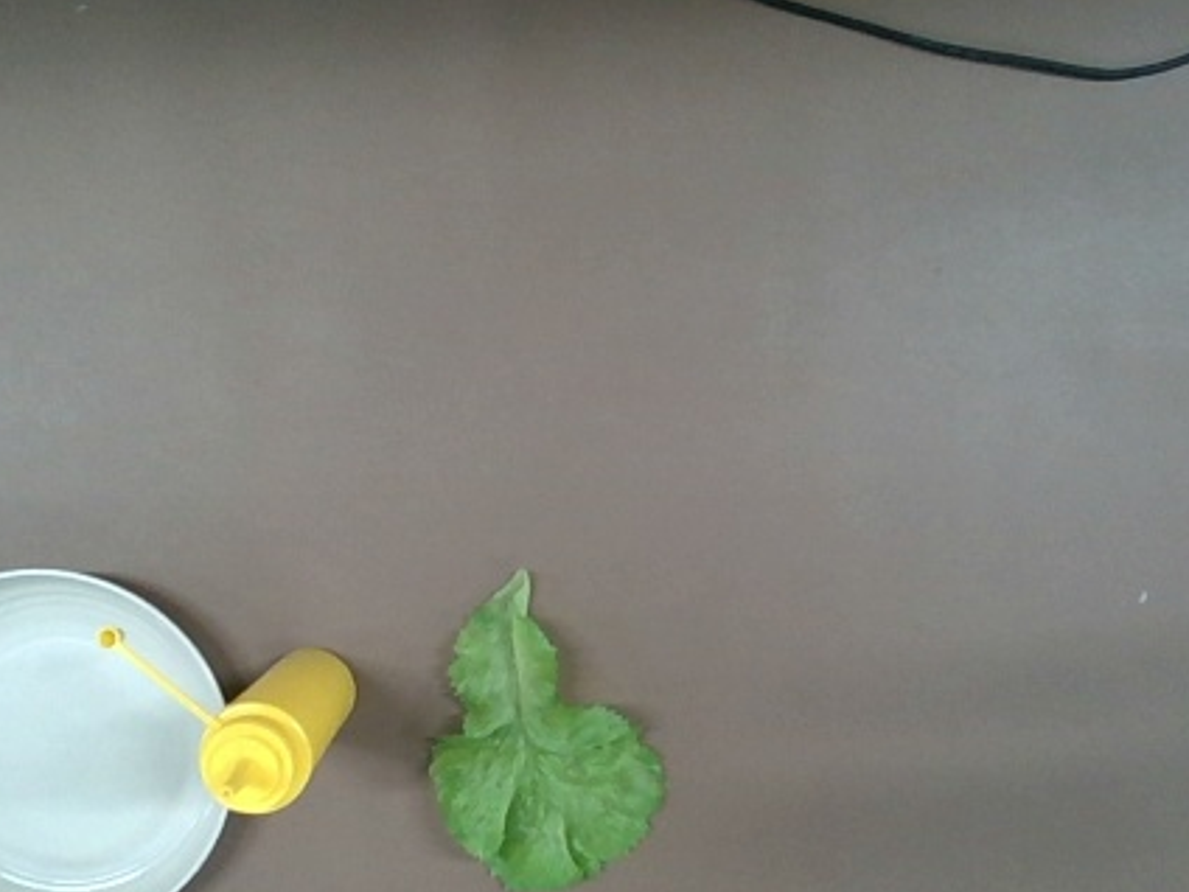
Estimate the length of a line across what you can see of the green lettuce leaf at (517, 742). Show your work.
True size ≈ 14.0 cm
Opposite edges: (454, 655), (605, 865)
Size in pixels = √((605 - 454)² + (865 - 655)²) = 259 px
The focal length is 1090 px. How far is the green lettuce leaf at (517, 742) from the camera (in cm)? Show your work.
Distance from the camera = focal length × true size / size in pixels = 1090 × 14.0 / 259 = 58.9 cm
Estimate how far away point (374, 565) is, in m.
0.58
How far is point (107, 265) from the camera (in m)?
0.57
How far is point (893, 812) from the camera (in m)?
0.59
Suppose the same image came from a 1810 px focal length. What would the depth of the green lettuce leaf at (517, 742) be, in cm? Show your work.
Distance from the camera = focal length × true size / size in pixels = 1810 × 14.0 / 259 = 97.8 cm
